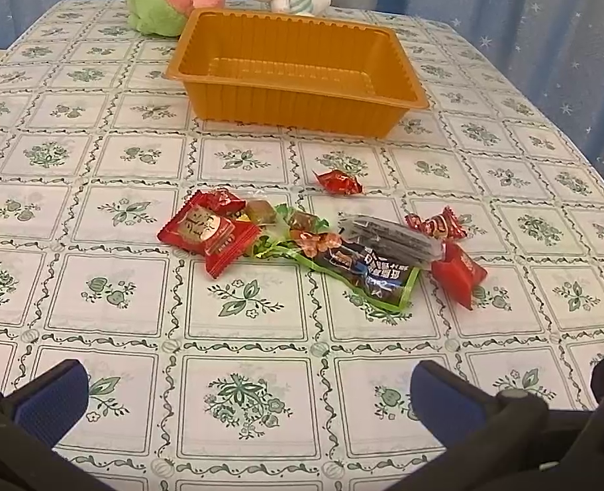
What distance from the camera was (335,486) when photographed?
263 millimetres

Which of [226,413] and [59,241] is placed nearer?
[226,413]

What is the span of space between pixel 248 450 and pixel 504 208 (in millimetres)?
356

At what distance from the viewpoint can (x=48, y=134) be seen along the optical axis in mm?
467

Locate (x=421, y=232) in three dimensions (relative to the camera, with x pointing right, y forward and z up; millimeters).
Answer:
(103, 418, 11)

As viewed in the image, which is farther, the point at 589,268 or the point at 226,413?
the point at 589,268

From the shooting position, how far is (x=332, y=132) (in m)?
0.532

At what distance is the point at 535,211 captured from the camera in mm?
488

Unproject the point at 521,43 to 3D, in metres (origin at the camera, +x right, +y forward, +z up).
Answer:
(0.504, 0.970, 0.448)

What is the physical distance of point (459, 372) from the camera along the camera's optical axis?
33.2 centimetres

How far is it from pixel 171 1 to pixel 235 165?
318mm

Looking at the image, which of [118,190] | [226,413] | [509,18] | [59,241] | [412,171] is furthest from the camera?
[509,18]

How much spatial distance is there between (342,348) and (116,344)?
0.153 m

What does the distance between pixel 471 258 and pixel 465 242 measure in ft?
0.071

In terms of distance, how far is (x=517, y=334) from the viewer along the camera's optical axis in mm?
364

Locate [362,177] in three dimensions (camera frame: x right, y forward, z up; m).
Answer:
(0.060, 0.482, 0.066)

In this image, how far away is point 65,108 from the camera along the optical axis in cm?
50.4

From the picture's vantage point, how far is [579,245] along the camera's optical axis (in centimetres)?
45.8

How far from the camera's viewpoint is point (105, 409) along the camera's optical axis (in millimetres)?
274

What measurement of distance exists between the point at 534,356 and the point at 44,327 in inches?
14.34

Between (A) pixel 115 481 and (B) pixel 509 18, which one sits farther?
(B) pixel 509 18

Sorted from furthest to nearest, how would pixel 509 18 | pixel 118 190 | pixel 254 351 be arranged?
pixel 509 18 > pixel 118 190 > pixel 254 351

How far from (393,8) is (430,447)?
938 millimetres
